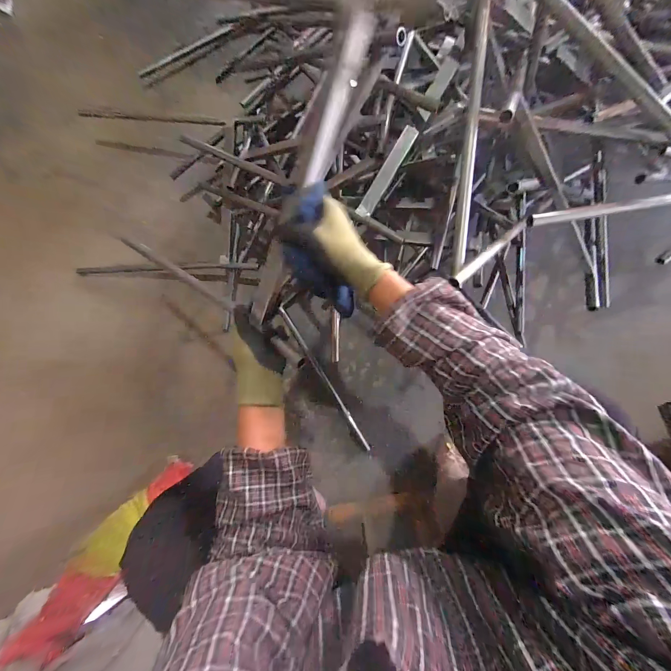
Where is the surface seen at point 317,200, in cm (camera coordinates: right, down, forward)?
(-2.2, -16.4, 35.0)

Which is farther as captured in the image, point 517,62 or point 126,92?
point 126,92

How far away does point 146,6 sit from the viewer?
4.062 ft

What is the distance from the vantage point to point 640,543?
0.158m

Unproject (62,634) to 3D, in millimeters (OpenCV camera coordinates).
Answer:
(-609, 665, 640)

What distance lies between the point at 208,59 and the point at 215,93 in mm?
82

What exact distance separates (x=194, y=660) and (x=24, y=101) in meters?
1.986

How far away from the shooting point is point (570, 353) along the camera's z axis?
0.840m

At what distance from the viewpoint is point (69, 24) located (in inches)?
46.35

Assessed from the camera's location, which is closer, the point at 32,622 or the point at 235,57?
the point at 32,622

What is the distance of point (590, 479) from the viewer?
0.645ft

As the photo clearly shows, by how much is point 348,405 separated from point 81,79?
5.976ft

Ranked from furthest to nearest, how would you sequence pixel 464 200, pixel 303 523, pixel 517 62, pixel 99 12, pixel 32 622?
pixel 99 12
pixel 32 622
pixel 517 62
pixel 464 200
pixel 303 523

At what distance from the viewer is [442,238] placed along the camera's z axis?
0.571m

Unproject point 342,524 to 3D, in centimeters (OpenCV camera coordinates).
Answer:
(1.9, 48.6, 74.1)

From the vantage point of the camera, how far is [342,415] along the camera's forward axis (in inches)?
32.06

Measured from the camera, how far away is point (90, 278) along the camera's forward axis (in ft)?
3.101

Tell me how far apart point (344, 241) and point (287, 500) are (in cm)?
31.7

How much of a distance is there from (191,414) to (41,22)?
1680 millimetres

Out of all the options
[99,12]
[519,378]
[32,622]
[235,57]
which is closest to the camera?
[519,378]

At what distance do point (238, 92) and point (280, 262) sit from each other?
60.8cm

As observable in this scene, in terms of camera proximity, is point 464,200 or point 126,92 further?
point 126,92

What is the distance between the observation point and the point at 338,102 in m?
0.323
